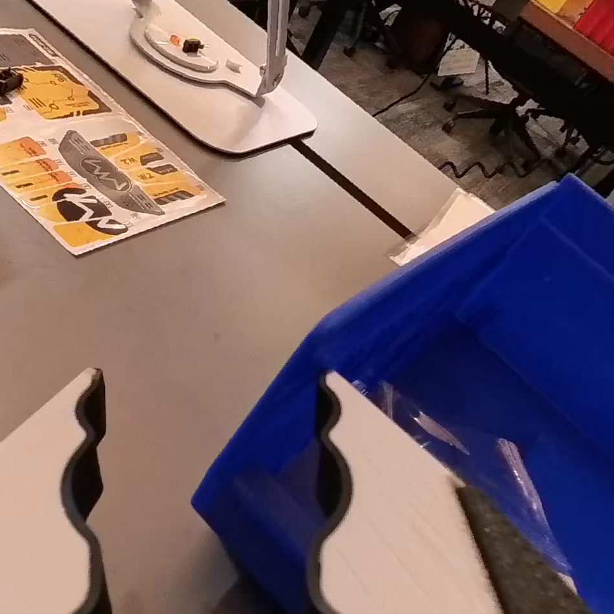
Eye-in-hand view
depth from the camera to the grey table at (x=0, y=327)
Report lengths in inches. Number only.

7.9

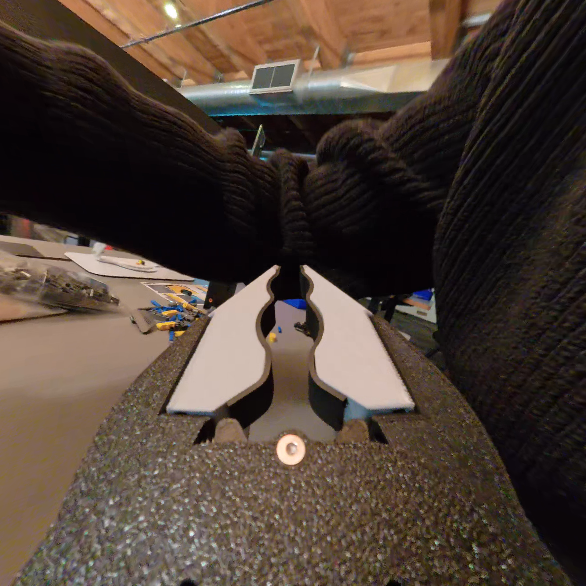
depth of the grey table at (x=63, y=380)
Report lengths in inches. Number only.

7.6

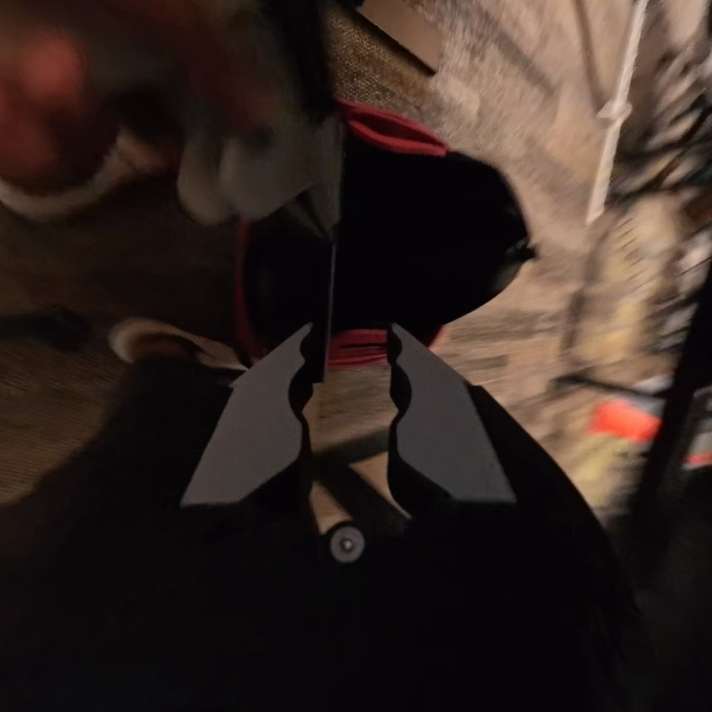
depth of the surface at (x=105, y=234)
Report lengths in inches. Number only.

18.2

